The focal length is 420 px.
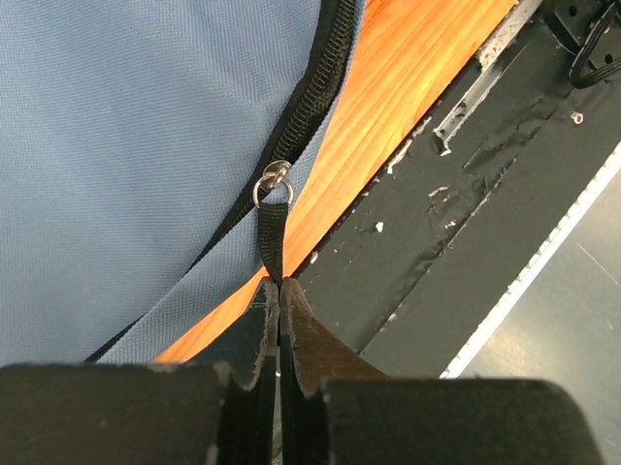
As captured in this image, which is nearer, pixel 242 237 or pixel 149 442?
pixel 149 442

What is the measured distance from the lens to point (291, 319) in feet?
0.335

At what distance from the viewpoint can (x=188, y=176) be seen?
0.643ft

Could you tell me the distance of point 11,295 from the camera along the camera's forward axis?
18.1 centimetres

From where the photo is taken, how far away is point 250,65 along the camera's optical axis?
19.6cm

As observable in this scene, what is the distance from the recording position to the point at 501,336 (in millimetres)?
284

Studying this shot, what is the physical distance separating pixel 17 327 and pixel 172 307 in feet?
0.263

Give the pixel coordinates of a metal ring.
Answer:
(273, 184)

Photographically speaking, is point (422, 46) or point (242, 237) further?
point (422, 46)

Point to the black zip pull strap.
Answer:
(273, 242)

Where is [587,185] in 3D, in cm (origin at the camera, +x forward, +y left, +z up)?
(29.1, -18.5, 3.1)

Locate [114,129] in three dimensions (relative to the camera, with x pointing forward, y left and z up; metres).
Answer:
(0.187, 0.090, 0.047)

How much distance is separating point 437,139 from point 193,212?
0.497 ft

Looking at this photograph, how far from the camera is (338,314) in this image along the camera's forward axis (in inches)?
9.86

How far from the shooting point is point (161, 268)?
0.198m

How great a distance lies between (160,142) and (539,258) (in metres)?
0.247

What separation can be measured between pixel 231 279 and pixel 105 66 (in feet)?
0.366

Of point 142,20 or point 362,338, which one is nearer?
point 142,20

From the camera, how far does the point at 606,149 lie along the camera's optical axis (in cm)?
29.1
